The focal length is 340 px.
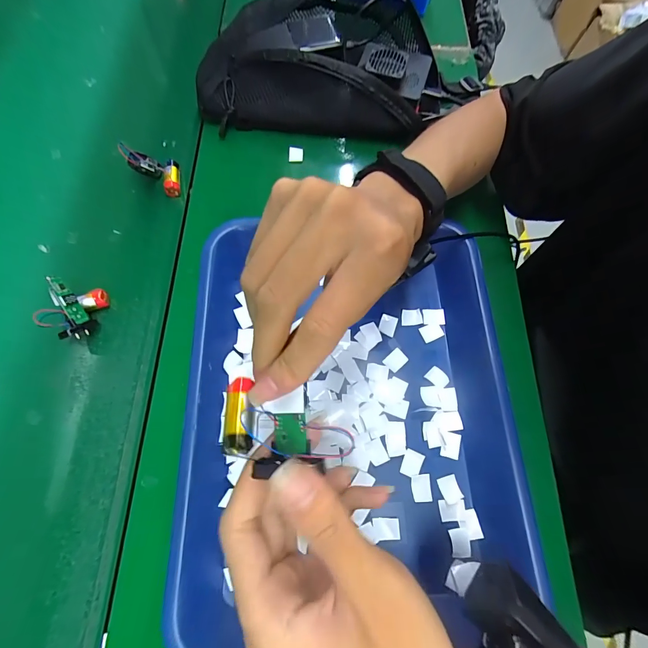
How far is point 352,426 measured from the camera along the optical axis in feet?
0.92

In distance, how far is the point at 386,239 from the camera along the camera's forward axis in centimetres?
13.0

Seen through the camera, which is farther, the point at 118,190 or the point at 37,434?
the point at 118,190

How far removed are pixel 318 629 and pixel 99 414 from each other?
0.825ft

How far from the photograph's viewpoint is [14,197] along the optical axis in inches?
13.45

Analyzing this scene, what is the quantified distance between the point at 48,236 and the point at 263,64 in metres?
0.28

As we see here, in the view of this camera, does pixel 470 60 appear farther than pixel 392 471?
Yes

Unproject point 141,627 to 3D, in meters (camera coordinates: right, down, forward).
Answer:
(-0.255, 0.423, 0.468)

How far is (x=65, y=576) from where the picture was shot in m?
0.25

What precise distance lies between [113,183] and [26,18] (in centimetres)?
26.6

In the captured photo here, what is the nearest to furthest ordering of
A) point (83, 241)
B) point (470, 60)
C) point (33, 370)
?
point (33, 370)
point (83, 241)
point (470, 60)

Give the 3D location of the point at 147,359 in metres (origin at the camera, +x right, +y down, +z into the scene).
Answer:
(-0.161, 0.033, 0.305)

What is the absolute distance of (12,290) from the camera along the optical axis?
0.32m

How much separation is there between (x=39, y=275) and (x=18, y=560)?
239 mm

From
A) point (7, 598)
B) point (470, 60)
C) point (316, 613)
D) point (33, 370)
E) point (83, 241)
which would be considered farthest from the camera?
point (470, 60)

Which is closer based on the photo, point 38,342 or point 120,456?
point 120,456

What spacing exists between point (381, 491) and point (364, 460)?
0.10 metres

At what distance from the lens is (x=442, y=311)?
32.1cm

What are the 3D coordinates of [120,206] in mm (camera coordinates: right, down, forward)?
(-215, -124, 354)

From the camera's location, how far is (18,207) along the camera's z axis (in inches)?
13.38

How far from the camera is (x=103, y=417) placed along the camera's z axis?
285 millimetres

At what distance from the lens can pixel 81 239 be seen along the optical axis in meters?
0.34

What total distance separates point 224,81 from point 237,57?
27 mm
